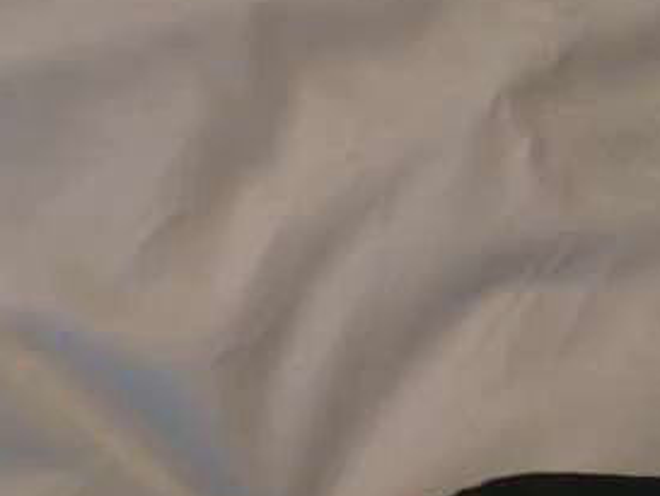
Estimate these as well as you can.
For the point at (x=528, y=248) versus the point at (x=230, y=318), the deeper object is the point at (x=528, y=248).
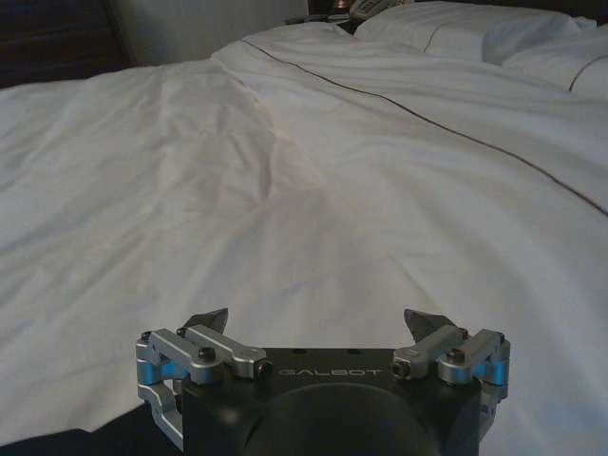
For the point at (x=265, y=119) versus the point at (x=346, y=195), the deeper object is the point at (x=265, y=119).
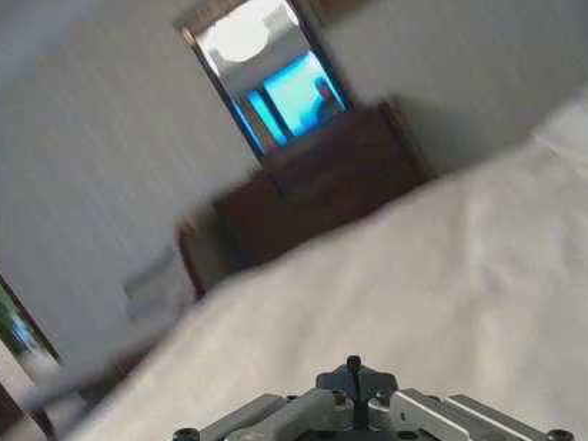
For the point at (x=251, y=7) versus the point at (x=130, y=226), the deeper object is the point at (x=130, y=226).
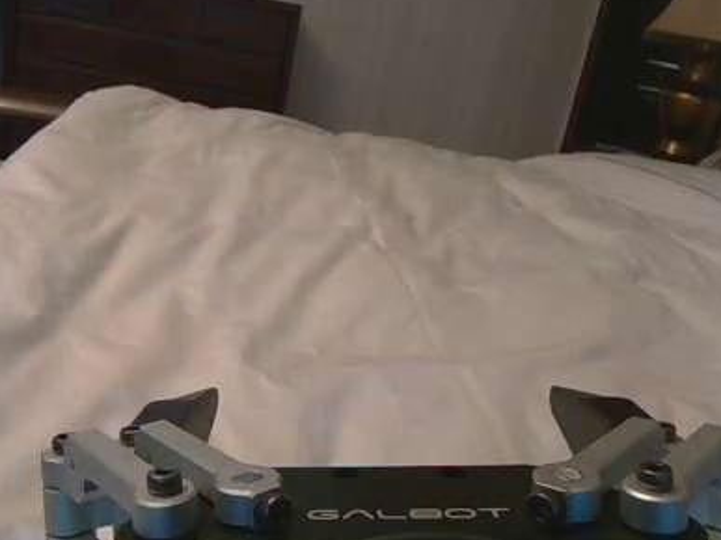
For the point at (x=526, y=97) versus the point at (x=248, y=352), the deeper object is the point at (x=526, y=97).
